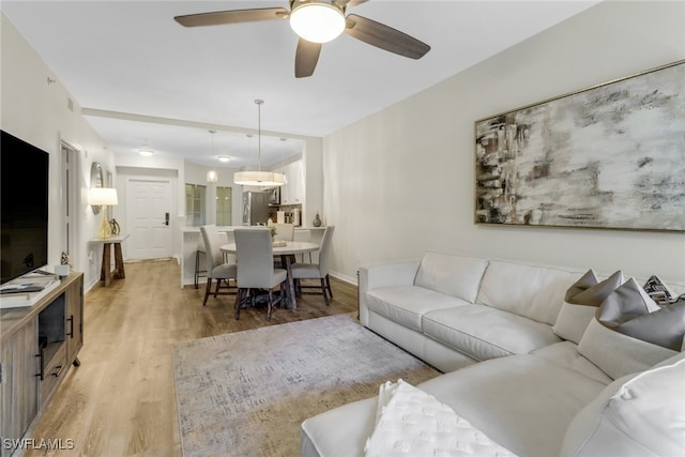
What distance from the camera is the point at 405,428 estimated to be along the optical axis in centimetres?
92

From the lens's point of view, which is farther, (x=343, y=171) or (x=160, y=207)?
(x=160, y=207)

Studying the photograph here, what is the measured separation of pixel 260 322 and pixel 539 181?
9.32 ft

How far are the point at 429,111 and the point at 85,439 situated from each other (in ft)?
12.4

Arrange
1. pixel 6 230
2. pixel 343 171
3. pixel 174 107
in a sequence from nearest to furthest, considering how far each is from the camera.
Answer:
pixel 6 230 → pixel 174 107 → pixel 343 171

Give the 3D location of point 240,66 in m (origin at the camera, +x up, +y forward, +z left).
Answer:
(1.53, 3.02, 0.97)

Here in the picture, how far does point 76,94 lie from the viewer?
371 centimetres

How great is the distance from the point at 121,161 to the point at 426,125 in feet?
22.1

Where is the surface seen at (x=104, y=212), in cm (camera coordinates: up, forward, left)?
(28, 547, 409)

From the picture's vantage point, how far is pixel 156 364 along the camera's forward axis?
238 centimetres

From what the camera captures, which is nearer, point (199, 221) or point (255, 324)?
point (255, 324)

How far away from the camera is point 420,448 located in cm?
83

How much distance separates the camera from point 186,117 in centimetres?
456

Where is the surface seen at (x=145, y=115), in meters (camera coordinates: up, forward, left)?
(1.58, 4.44, 2.75)

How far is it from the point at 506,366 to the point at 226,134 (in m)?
5.17

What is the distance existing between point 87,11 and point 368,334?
10.7 ft

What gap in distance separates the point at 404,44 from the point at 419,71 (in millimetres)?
1253

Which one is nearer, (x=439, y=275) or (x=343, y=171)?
(x=439, y=275)

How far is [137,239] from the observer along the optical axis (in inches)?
289

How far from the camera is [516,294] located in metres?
2.24

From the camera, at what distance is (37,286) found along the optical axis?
5.99ft

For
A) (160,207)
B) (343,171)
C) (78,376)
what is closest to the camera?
(78,376)

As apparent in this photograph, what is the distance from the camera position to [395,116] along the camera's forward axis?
13.2 ft
